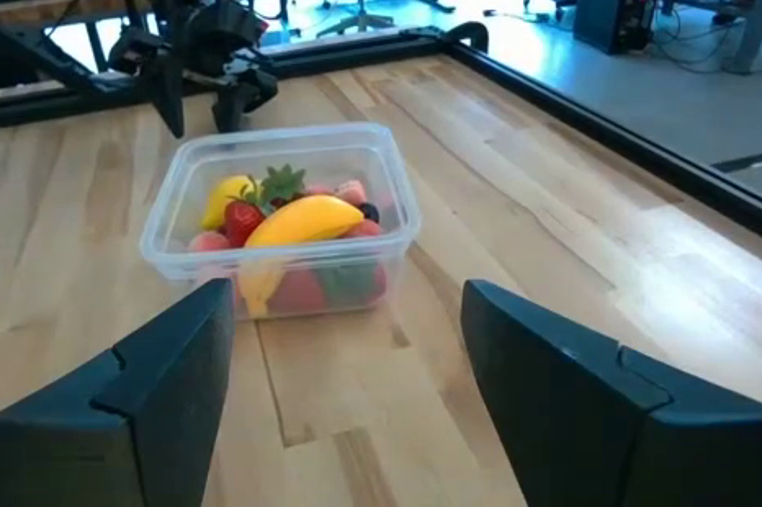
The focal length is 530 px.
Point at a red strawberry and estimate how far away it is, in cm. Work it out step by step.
Location: (298, 296)
Endpoints: (276, 292), (323, 289)
Apparent size = sqrt((323 - 276)**2 + (292 - 289)**2) = 47 px
Real size ~ 2.9 cm
Depth = focal length * real size / apparent size = 530 * 2.9 / 47 = 32.7 cm
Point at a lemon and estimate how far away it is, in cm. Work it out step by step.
Location: (236, 185)
Endpoints: (201, 223), (245, 177)
Apparent size = sqrt((245 - 201)**2 + (223 - 177)**2) = 64 px
Real size ~ 4.9 cm
Depth = focal length * real size / apparent size = 530 * 4.9 / 64 = 40.6 cm
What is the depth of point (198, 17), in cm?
55.0
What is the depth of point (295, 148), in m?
0.43
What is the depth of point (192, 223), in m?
0.40
